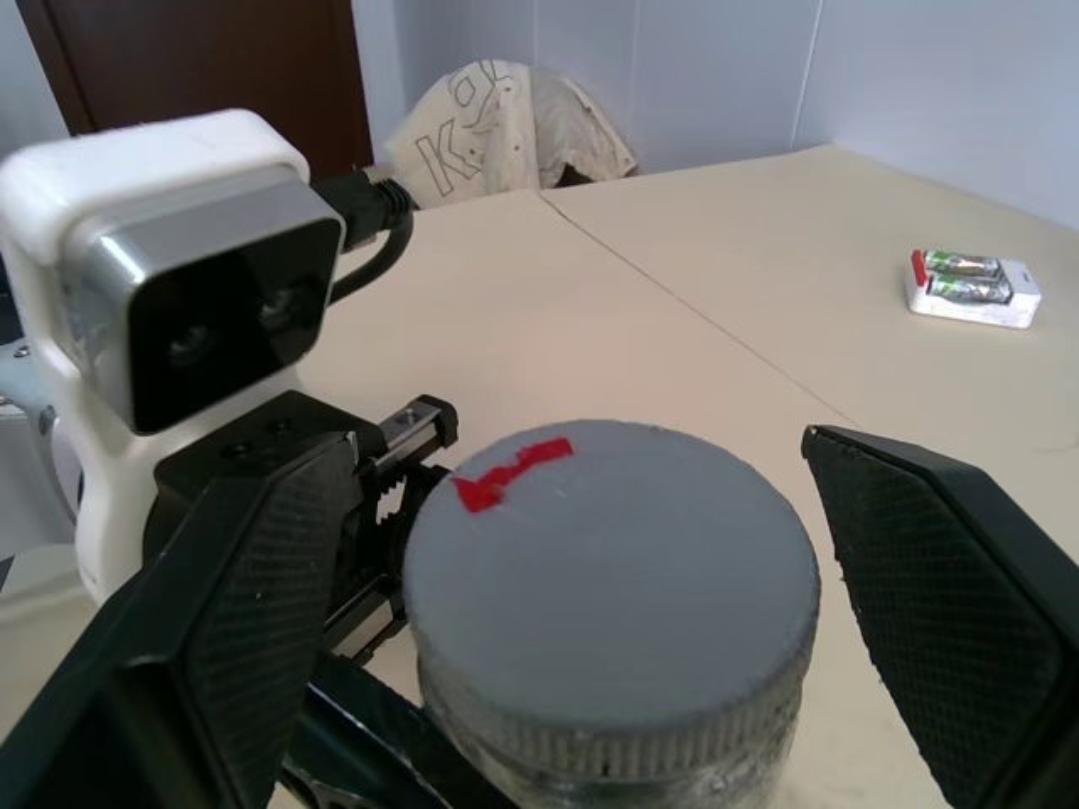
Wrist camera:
The estimated width of the grey lid is 47 mm.
